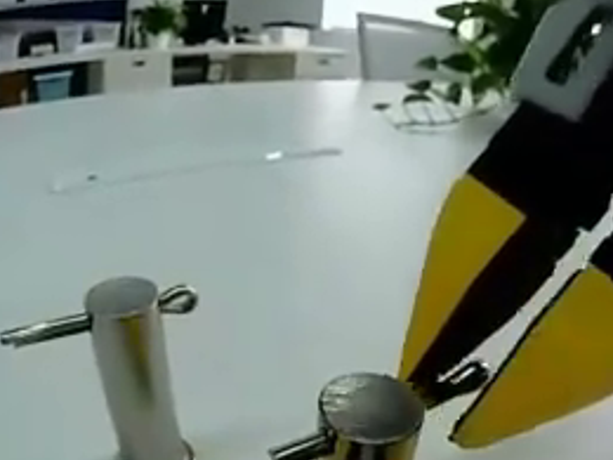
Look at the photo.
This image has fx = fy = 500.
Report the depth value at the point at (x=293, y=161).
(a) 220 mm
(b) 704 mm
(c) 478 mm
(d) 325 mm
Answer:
(c) 478 mm
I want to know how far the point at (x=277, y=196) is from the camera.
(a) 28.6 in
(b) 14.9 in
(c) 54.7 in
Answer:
(b) 14.9 in
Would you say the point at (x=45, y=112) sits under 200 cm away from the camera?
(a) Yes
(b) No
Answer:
(a) Yes
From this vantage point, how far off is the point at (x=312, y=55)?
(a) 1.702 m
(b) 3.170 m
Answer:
(b) 3.170 m
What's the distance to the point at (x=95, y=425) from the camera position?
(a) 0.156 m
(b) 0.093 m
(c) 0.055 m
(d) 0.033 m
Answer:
(a) 0.156 m
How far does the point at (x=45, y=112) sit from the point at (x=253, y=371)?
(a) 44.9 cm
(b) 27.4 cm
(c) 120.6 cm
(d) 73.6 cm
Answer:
(d) 73.6 cm
